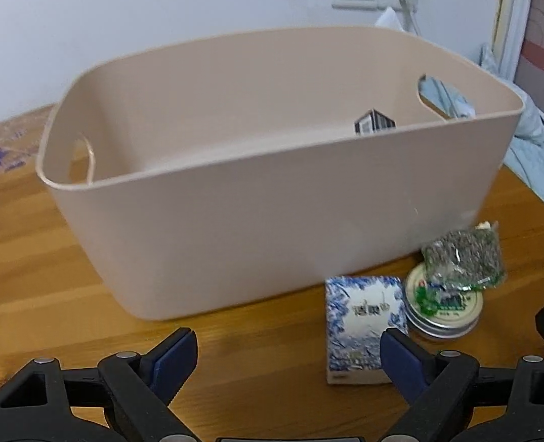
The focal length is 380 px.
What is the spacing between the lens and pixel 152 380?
9.8cm

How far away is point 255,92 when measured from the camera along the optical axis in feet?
1.112

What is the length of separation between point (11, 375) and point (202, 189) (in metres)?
0.193

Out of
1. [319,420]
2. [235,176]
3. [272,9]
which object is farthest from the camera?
[272,9]

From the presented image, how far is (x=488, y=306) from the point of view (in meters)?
0.226

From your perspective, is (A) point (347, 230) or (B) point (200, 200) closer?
(B) point (200, 200)

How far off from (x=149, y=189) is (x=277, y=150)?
5.3 centimetres

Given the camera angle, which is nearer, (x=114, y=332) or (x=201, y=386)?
(x=201, y=386)

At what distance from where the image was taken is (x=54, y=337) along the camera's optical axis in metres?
0.220

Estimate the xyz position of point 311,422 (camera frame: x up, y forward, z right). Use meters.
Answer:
(-0.106, 0.179, 0.020)

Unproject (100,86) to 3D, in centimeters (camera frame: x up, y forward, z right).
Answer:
(11.2, 27.7, -14.2)

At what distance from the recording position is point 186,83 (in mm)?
313

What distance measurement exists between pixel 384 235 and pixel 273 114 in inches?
7.52

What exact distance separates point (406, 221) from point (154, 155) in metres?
0.238

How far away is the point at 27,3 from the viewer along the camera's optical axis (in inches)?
16.38

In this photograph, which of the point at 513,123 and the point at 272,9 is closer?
the point at 513,123

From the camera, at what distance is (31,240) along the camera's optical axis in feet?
0.961

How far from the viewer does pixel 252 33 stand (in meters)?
0.303

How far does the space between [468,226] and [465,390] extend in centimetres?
21.3

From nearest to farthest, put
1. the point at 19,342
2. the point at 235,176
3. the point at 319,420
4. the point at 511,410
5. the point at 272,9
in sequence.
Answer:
the point at 511,410
the point at 235,176
the point at 319,420
the point at 19,342
the point at 272,9

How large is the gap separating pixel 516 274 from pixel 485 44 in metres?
0.645

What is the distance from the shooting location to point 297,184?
0.540ft

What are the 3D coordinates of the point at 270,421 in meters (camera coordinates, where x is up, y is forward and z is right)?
(-0.106, 0.181, -0.002)
